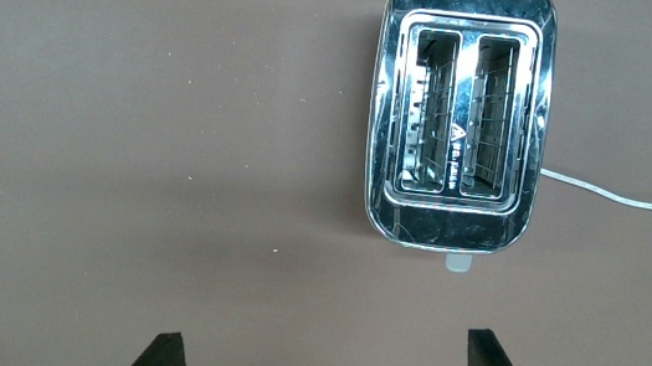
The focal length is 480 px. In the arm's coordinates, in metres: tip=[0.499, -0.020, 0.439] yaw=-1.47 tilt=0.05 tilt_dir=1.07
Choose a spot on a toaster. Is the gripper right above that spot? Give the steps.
Toaster: at (461, 125)
Spot straight below the gripper: (361, 181)
Error right in the picture ≈ 0.093 m
Error up in the picture ≈ 0.070 m
Picture right, in the arm's axes = (cos(yaw), sin(yaw)) = (cos(-1.47), sin(-1.47)) = (0.101, -0.995)
Picture up, in the arm's axes = (-sin(yaw), cos(yaw)) = (0.995, 0.101)
Move = error right × picture right + error up × picture up = 0.093 × (0.101, -0.995) + 0.070 × (0.995, 0.101) = (0.079, -0.085) m
Goal = tip + move = (0.499, -0.020) + (0.079, -0.085) = (0.578, -0.105) m
Distance to move = √(0.079² + (-0.085)²) = 0.116 m
Lined up (within 0.02 m)? 0.116 ≥ 0.02, so no
